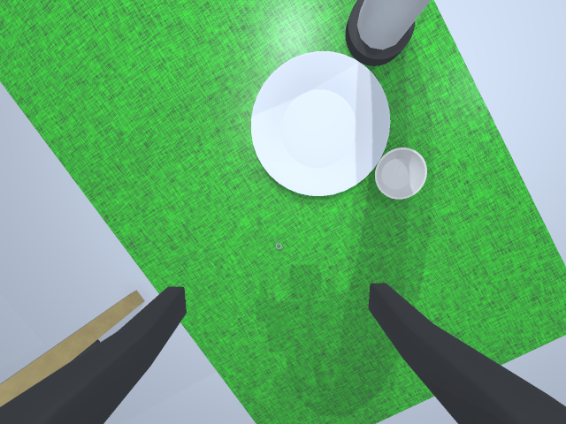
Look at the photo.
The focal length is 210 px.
Judging from the image, how far is the bowl seen at column 401, row 173 from the plate seen at column 320, row 123? Round it.
Answer: 0.15 m
Could you estimate how far the bowl seen at column 401, row 173 is from the camera? Round it.
Answer: 0.33 m
Distance of point column 181, row 94 from the lens? Round it.
Answer: 0.32 m
